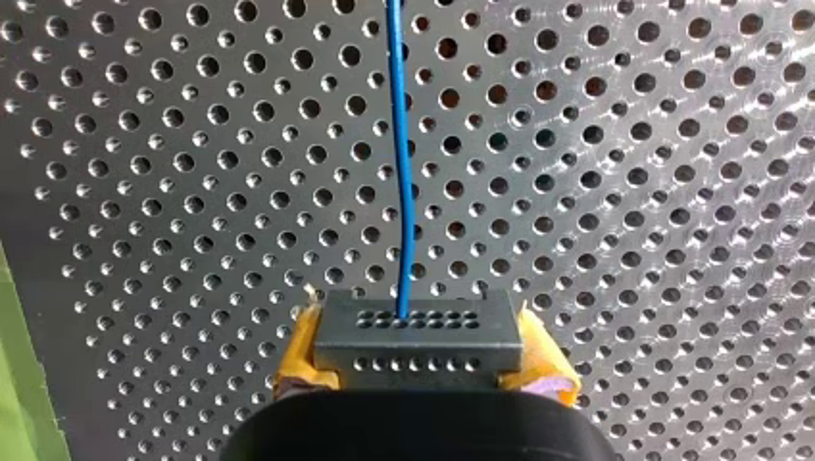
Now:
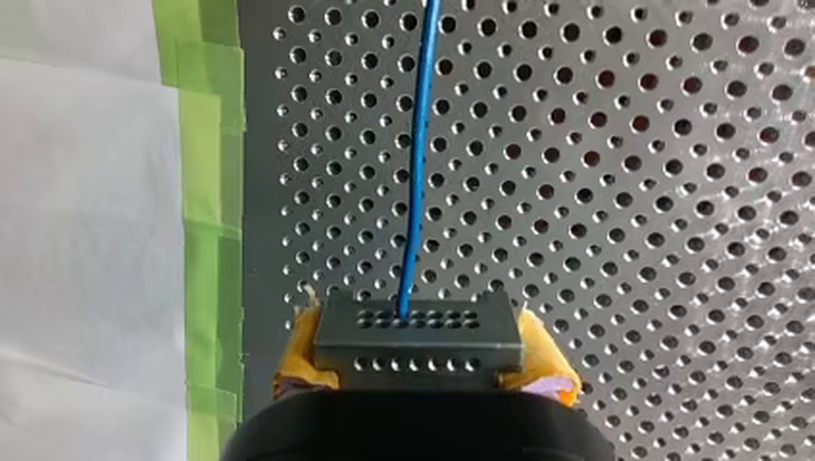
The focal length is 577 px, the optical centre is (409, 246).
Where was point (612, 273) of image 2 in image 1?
[462, 235]
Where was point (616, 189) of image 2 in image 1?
[440, 133]
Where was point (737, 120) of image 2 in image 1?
[556, 23]
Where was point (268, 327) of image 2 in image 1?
[83, 381]
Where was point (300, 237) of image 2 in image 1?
[83, 262]
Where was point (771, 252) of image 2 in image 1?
[631, 176]
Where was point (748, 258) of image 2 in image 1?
[606, 187]
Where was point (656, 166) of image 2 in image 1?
[478, 96]
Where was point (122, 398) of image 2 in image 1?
out of view
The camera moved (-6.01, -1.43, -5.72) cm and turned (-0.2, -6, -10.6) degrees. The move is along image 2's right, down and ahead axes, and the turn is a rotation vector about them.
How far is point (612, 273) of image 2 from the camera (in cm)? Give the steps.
Match in image 1: (462, 235)
Lens distortion: small
With the camera's turn undone = (462, 235) rotated by (0.2, 6, 10.6) degrees = (525, 249)
Shift in x = 525 - 612 = -87 px
Pixels from centre = 525 - 409 = 116 px
Depth = (focal length * move right - pixels from centre * move ahead) / shift = (577 * (-6.01) - 116 * (-5.72)) / (-87) = (-3467.77 - (-663.52)) / (-87) = -2804.25 / (-87) = 32.2 cm
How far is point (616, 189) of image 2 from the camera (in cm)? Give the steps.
Match in image 1: (440, 133)
Lens distortion: small
With the camera's turn undone = (440, 133) rotated by (0.2, 6, 10.6) degrees = (522, 143)
Shift in x = 522 - 616 = -94 px
Pixels from centre = 522 - 409 = 113 px
Depth = (focal length * move right - pixels from centre * move ahead) / shift = (577 * (-6.01) - 113 * (-5.72)) / (-94) = (-3467.77 - (-646.36)) / (-94) = -2821.41 / (-94) = 30.0 cm
